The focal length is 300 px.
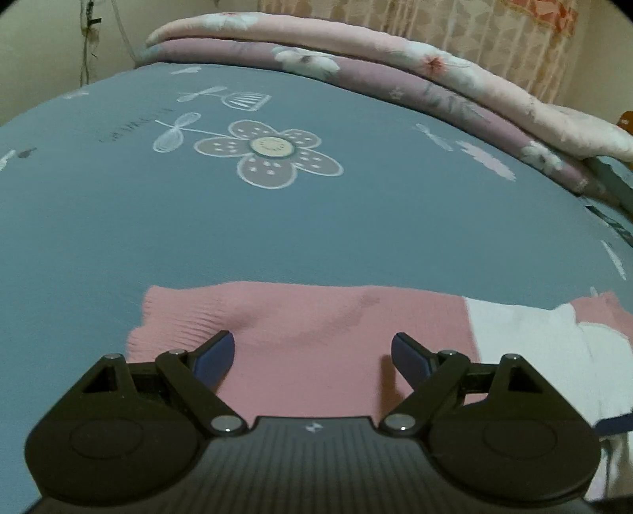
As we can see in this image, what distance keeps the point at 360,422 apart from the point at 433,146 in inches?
20.56

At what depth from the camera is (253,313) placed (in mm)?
163

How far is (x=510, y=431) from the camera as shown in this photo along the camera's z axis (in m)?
0.051

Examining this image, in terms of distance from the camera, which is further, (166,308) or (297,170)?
(297,170)

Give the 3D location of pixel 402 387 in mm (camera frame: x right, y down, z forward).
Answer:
(50, 66, 149)

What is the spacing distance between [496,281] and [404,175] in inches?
6.96

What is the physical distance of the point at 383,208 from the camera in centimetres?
28.3

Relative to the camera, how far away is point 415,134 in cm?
49.9

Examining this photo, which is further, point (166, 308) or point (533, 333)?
point (533, 333)

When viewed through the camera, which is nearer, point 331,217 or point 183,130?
point 331,217

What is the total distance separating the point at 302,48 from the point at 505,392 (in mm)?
933

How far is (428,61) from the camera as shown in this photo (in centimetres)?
62.2

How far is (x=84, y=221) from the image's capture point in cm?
19.3

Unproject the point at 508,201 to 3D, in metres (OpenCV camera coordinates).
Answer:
(0.317, -0.109, 0.393)

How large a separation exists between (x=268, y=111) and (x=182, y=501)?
488 mm

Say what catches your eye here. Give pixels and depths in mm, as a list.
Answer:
- blue bed sheet [198, 221]: 219 mm

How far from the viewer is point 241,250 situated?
207 mm

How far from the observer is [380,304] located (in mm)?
186
